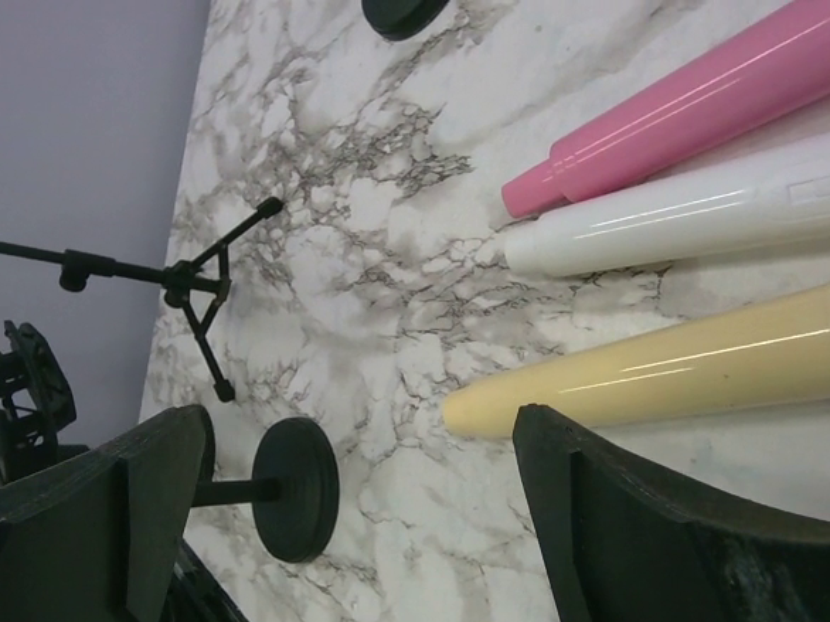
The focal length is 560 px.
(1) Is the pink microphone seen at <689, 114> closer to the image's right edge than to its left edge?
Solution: yes
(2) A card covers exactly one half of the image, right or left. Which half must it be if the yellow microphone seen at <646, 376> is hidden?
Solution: right
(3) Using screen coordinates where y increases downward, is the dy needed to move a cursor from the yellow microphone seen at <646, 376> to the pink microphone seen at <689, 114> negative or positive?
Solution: negative
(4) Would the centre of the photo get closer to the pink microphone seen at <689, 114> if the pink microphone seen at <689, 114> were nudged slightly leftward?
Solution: yes
